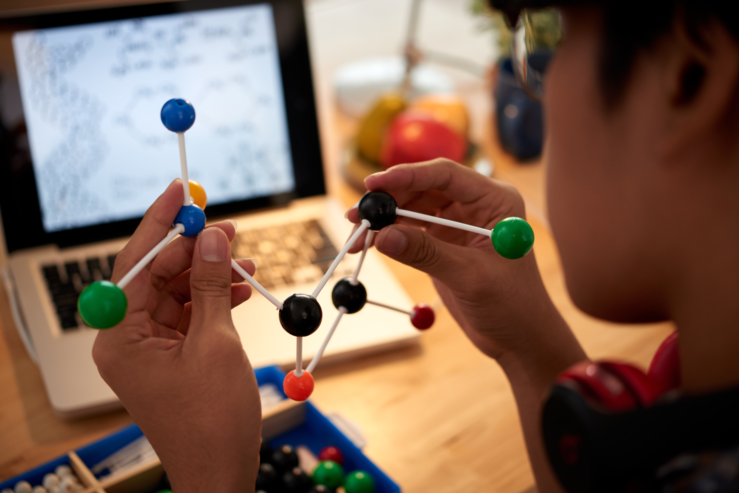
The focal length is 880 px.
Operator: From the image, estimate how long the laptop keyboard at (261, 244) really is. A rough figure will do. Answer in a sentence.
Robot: It's about 25 centimetres long.
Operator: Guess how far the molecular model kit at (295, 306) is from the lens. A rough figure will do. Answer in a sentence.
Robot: The depth is 50 centimetres.
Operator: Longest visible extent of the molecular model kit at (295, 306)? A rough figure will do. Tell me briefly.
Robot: Roughly 25 centimetres at its longest.
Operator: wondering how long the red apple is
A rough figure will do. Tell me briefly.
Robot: Around 8 centimetres, longest side.
